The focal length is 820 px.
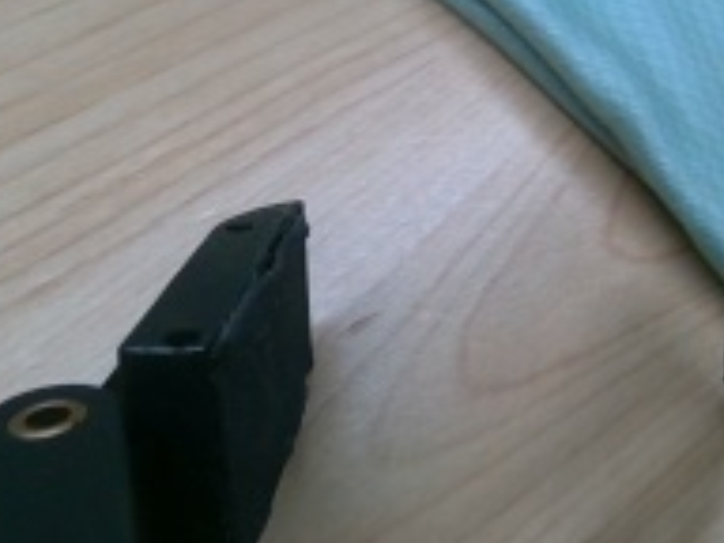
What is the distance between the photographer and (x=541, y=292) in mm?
114

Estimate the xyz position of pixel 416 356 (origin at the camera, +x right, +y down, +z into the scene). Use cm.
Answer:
(0.8, 1.1, 11.1)

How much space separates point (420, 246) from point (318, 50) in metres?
0.04

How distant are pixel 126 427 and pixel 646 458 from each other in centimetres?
6.6

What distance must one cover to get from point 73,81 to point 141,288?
4.0cm

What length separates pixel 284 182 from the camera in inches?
4.86

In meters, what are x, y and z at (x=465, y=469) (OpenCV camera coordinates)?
(0.013, 0.025, 0.104)

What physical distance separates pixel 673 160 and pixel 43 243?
0.299 feet

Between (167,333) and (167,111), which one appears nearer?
(167,333)

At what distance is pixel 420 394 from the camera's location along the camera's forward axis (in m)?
0.11

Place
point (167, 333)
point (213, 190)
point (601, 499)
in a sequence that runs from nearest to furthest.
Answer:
point (167, 333)
point (601, 499)
point (213, 190)

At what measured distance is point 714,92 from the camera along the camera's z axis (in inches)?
4.94

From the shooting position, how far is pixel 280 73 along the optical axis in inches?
5.22

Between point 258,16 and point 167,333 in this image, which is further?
point 258,16

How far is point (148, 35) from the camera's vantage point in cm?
13.7

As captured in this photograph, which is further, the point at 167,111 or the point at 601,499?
the point at 167,111

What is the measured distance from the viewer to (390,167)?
12.4cm

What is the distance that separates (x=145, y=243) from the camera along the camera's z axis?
11.9 cm

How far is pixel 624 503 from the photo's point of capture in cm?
10.1

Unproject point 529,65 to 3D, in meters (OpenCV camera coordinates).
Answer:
(0.027, -0.033, 0.129)

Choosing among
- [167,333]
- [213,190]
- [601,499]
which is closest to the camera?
[167,333]

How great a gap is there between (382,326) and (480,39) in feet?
0.18

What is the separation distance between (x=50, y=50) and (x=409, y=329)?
76mm
